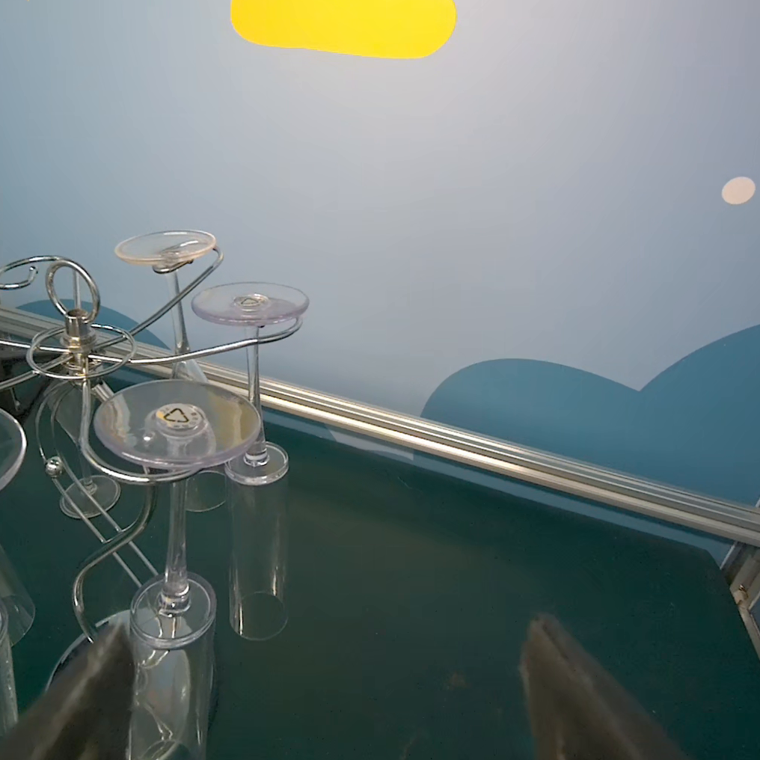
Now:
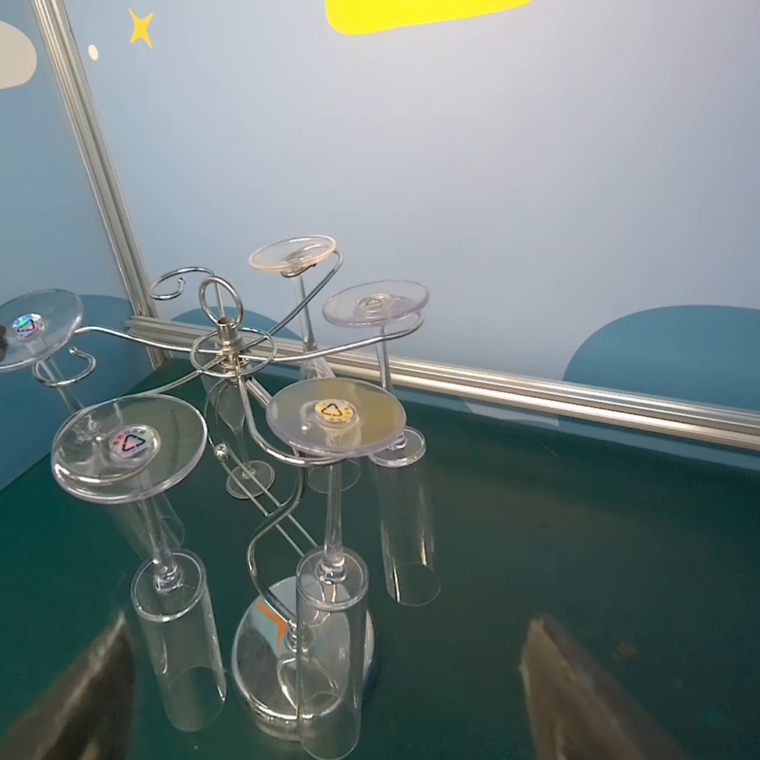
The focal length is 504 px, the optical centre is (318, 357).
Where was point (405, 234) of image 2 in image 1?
[286, 255]
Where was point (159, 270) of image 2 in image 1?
[8, 257]
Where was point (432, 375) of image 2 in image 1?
[301, 399]
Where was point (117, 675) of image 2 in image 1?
on the gripper
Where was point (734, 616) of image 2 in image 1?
hidden
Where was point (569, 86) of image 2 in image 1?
[450, 143]
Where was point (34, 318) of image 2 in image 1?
moved
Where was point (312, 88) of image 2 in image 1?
[206, 88]
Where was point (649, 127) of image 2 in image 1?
[512, 195]
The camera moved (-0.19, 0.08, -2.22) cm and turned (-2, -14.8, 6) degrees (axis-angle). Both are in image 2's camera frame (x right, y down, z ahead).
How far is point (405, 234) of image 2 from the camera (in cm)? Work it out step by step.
Match in image 1: (286, 255)
Lens distortion: small, but non-square pixels can throw off triangulation
Estimated depth ≈ 69.1 cm
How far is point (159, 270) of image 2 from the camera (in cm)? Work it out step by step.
Match in image 1: (8, 257)
Lens distortion: small
Without the rotation = (8, 257) rotated by (2, 14.8, -6) degrees = (156, 274)
Shift in y = 274 − 270 = 4 px, too small to triangulate
Estimated depth ≈ 97.9 cm
